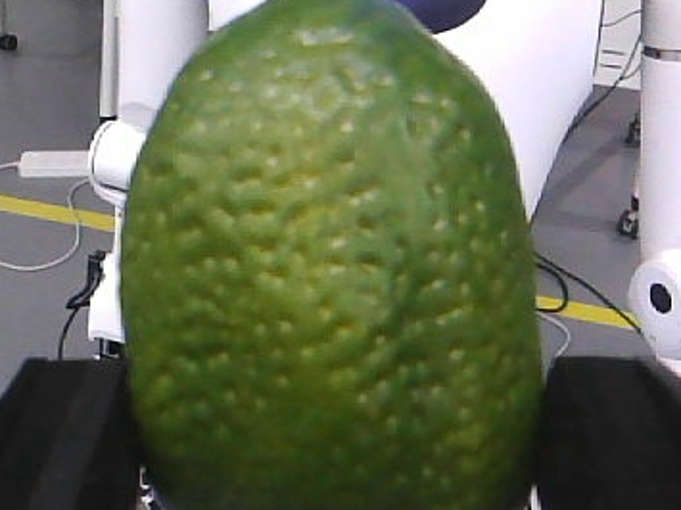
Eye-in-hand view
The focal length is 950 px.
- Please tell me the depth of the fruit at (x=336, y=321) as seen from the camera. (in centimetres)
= 10.3
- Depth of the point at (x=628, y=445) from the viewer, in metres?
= 0.102
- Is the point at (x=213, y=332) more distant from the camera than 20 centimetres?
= No.
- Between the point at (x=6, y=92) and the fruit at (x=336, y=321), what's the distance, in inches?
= 116.2
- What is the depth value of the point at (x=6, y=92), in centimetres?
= 282.9
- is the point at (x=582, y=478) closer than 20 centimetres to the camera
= Yes.
